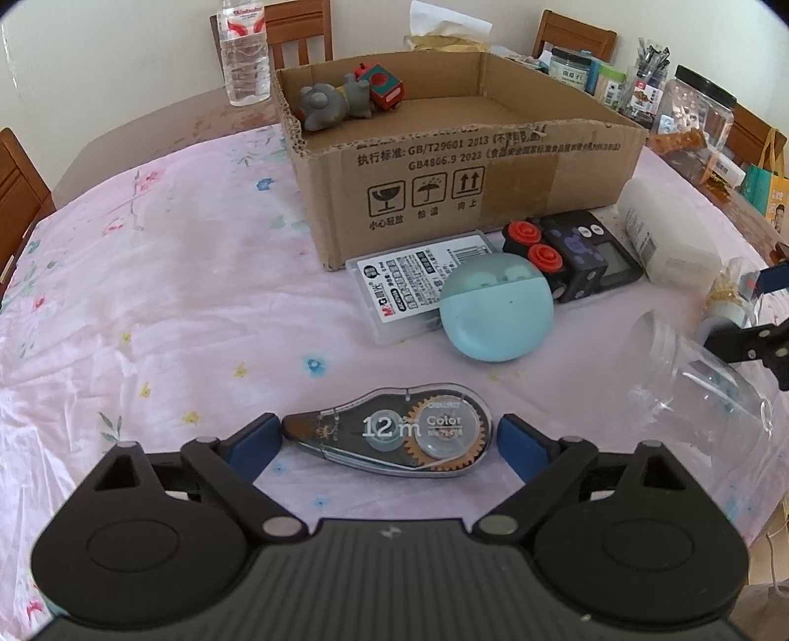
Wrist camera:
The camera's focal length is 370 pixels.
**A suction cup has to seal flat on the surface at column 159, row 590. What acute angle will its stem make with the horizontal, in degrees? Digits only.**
48

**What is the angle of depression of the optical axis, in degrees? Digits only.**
52

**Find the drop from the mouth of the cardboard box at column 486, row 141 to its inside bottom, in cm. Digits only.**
6.3

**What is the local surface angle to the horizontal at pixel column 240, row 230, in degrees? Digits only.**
0

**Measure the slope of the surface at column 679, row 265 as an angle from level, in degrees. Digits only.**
86

